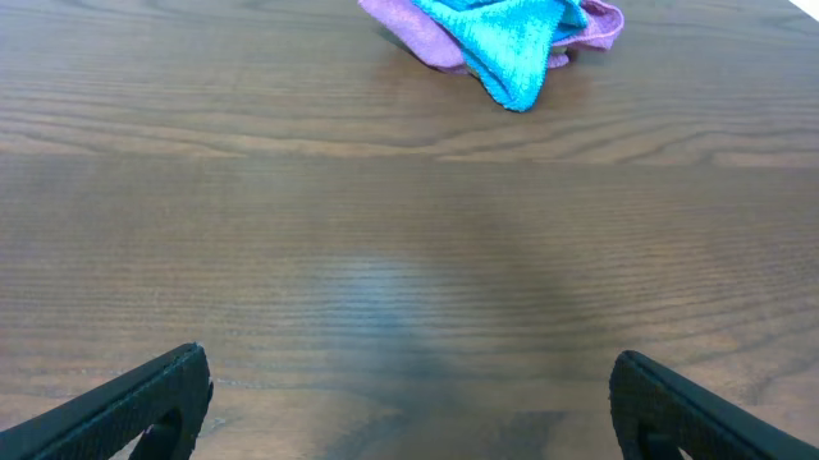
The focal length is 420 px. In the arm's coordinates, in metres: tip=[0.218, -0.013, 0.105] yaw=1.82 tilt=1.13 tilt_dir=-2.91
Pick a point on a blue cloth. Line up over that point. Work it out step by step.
Blue cloth: pixel (504, 31)
Going straight down, the gripper lands: below the picture
Gap right in the picture: about 0.080 m
Gap up in the picture: about 0.298 m
Picture right, in the arm's axes = (cos(yaw), sin(yaw)) = (cos(1.82), sin(1.82)) = (-0.247, 0.969)
Picture up, in the arm's axes = (-sin(yaw), cos(yaw)) = (-0.969, -0.247)
Move = gap right * picture right + gap up * picture up = 0.080 * (-0.247, 0.969) + 0.298 * (-0.969, -0.247) = (-0.309, 0.004) m
Target = tip + move = (0.218, -0.013) + (-0.309, 0.004) = (-0.091, -0.009) m
Length of the move = sqrt((-0.309)^2 + 0.004^2) = 0.309 m
Already lined up (within 0.02 m)? 0.309 >= 0.02, so no
